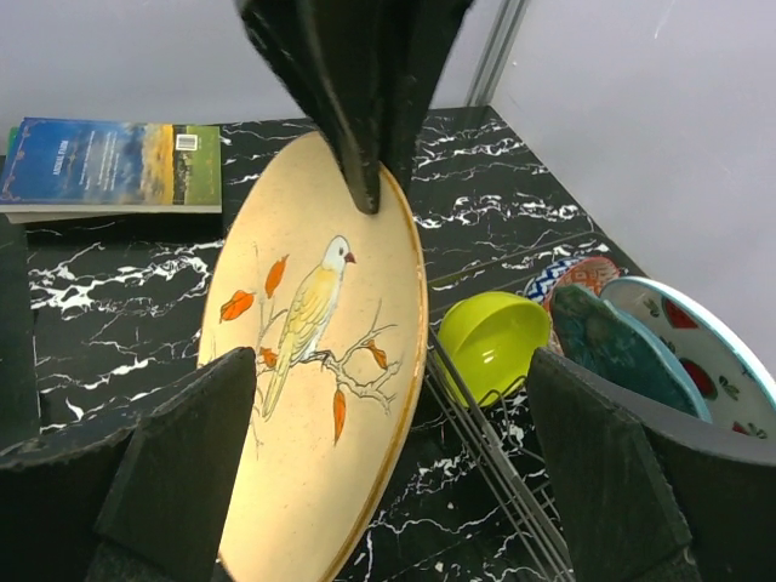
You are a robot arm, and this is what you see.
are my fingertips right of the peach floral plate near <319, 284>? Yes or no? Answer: yes
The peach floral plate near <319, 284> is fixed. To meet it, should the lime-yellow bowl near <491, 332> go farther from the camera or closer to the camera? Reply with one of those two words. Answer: closer
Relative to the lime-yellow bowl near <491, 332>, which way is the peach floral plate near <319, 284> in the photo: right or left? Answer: left
